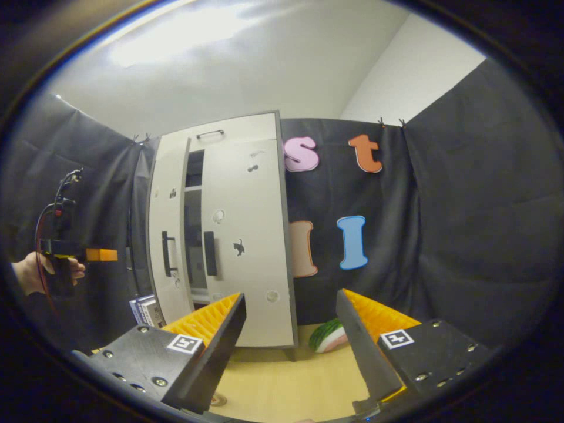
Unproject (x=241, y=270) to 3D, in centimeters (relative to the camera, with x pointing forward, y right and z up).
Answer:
(51.8, -12.1, -19.6)

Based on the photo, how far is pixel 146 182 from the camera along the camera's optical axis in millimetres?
893

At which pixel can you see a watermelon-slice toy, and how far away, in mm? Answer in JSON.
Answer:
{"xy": [331, 334], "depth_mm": 619}

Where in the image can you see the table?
(286, 382)

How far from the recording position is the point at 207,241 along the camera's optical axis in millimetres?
498

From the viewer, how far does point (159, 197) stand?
0.536 m

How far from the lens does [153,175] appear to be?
59.0cm

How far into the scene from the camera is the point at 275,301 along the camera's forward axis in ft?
1.634

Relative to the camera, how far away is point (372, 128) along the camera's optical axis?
1.020 m

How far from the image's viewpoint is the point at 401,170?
94.0 cm

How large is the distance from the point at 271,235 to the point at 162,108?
104.28 inches

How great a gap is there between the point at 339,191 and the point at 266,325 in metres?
0.765

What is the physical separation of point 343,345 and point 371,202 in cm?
84.2

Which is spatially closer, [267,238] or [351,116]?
[267,238]

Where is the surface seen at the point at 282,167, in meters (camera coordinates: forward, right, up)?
(0.581, 0.001, 0.157)

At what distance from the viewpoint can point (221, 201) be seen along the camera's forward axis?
564 millimetres

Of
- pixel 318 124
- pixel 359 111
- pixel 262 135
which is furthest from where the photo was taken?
pixel 359 111

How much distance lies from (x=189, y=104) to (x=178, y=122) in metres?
0.464
